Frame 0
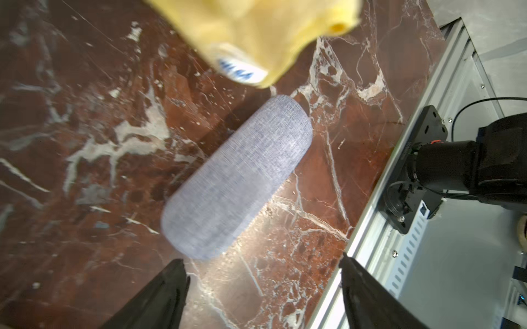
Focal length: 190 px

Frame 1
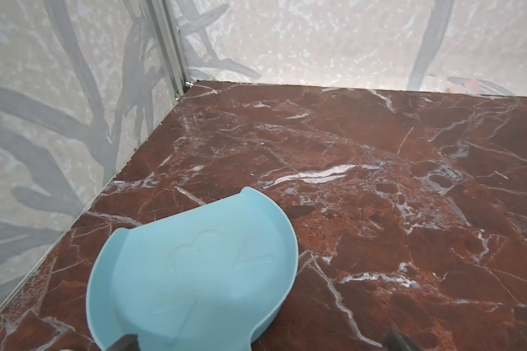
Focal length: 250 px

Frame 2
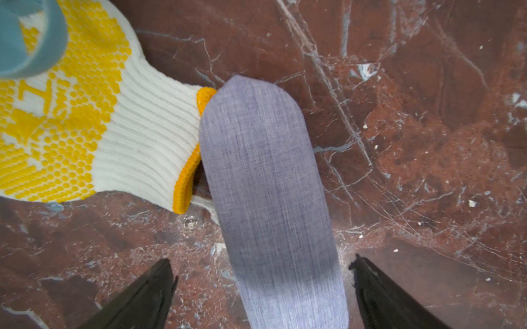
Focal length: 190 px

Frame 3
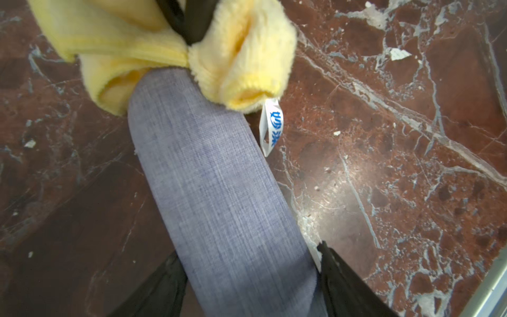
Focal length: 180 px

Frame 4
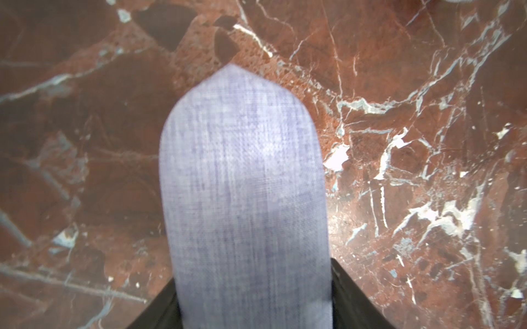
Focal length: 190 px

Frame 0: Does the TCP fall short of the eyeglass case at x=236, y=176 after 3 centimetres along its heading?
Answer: yep
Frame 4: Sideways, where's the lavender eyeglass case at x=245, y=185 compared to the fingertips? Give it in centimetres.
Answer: left 0.6 centimetres
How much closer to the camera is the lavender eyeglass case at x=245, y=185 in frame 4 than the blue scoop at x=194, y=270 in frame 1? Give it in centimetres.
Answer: 12.5 centimetres
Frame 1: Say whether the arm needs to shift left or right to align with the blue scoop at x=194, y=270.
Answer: left
